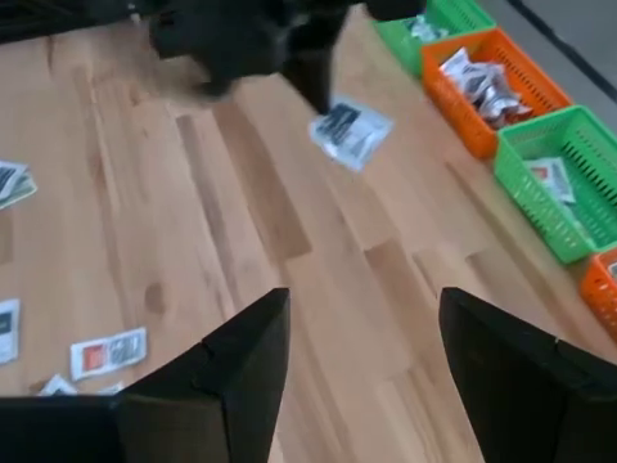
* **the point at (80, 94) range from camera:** 52.8 cm.
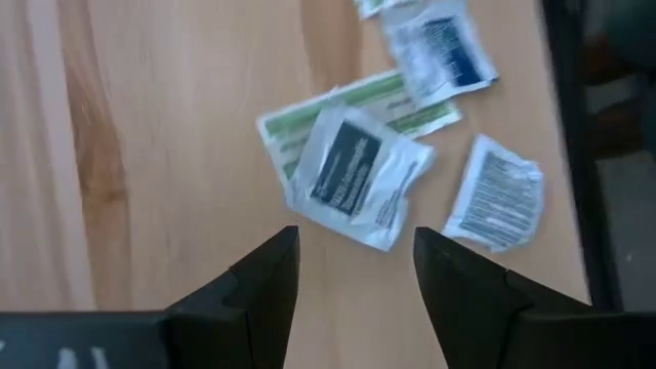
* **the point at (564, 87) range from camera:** 17.8 cm.
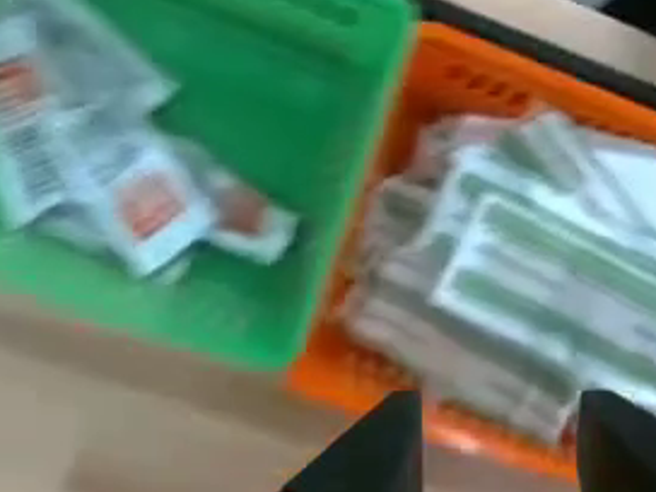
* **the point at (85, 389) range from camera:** 27.9 cm.
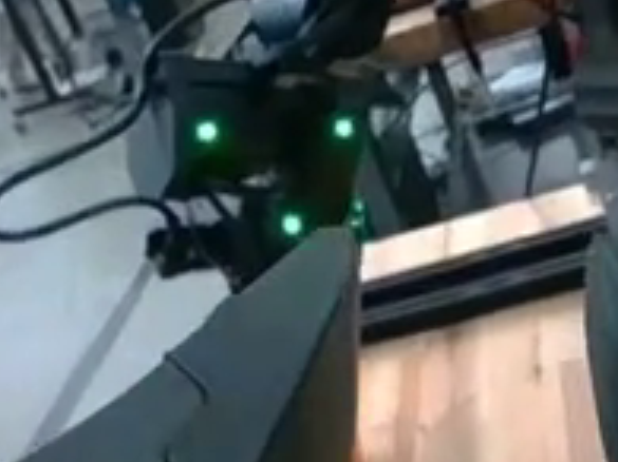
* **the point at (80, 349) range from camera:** 322.0 cm.
